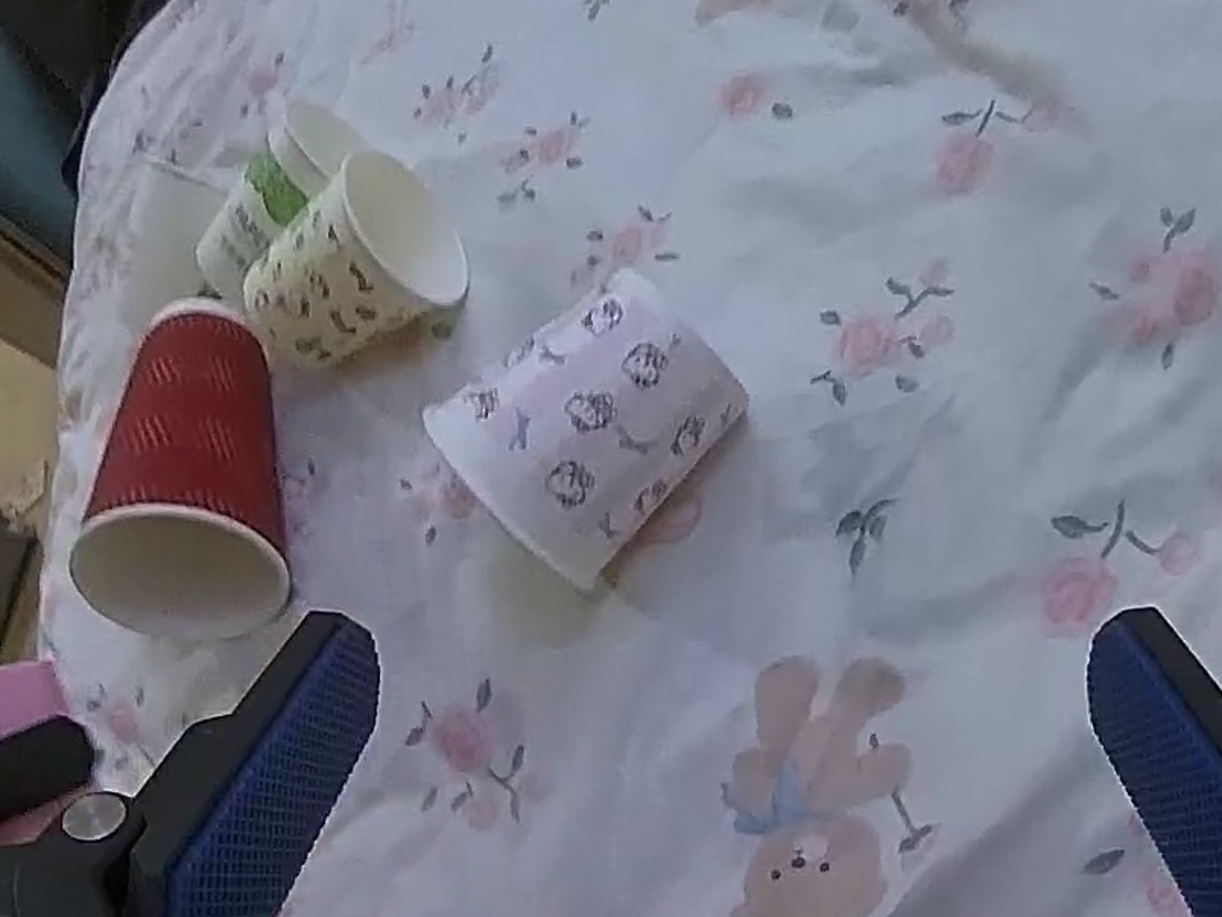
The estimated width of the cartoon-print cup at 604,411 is 2.8 inches.
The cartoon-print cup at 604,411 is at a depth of 9.5 inches.
